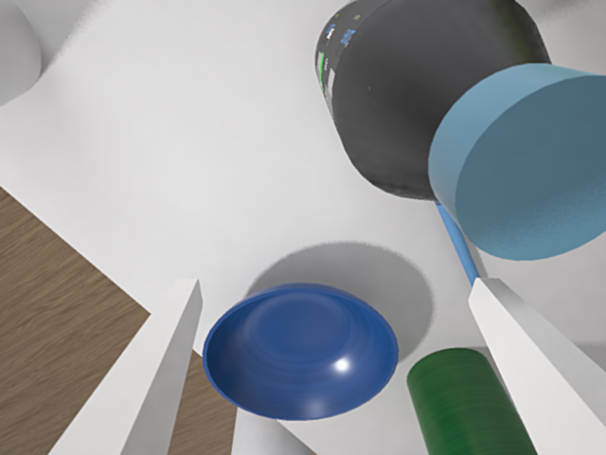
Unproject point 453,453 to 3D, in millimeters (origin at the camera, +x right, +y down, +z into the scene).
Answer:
(105, 158, 254)

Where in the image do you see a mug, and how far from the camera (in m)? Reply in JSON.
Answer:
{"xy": [465, 407], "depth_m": 0.270}

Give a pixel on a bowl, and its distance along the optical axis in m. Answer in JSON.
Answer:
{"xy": [300, 353], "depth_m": 0.307}

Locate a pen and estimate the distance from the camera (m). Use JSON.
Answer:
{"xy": [459, 245], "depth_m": 0.250}

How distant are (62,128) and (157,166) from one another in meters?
0.055

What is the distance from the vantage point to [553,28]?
0.191 metres

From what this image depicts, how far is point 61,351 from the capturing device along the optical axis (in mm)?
1495

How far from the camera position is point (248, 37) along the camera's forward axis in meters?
0.189

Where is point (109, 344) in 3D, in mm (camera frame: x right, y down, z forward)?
(-792, 478, 1483)

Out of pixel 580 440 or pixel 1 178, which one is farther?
pixel 1 178

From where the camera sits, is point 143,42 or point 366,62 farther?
point 143,42

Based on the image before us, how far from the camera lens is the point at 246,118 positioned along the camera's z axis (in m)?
0.210

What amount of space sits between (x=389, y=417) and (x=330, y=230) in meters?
0.231

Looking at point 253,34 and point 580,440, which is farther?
point 253,34

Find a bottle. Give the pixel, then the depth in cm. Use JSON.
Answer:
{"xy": [491, 140], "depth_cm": 5.2}

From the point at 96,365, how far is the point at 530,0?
1827mm

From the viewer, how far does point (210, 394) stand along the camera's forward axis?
1666 millimetres

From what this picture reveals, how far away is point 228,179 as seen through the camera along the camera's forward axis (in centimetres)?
22.9

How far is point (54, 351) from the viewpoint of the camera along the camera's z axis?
1494 millimetres

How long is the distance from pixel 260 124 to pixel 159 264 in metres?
0.127

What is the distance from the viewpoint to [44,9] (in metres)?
0.180
